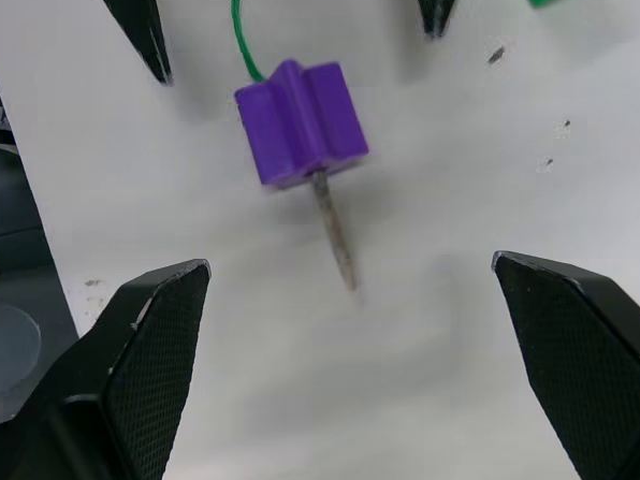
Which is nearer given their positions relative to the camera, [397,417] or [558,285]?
[558,285]

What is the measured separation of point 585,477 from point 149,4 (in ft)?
0.438

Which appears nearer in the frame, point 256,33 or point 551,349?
point 551,349

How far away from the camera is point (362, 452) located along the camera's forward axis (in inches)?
5.50

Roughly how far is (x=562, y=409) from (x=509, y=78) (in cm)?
11.6

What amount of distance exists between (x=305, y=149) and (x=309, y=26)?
0.182 ft

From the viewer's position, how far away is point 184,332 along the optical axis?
0.084 m

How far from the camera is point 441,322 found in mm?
141

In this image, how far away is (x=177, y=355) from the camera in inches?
3.14

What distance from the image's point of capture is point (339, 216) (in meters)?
0.142

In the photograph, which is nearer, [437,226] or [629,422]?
[629,422]

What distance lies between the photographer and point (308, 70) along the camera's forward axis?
0.120 m

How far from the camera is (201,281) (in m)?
0.099

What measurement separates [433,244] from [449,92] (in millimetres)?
53

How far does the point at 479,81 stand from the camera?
0.485 ft

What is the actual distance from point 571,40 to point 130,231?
0.169m

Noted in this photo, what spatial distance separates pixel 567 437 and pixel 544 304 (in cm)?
2.4

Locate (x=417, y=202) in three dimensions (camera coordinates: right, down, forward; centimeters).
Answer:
(3.3, -1.3, 14.4)

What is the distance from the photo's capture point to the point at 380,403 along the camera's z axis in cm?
14.1

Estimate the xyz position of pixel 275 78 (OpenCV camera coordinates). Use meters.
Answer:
(-0.013, -0.045, 0.118)

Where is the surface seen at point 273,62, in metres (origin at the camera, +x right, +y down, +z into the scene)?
(-0.016, -0.060, 0.141)
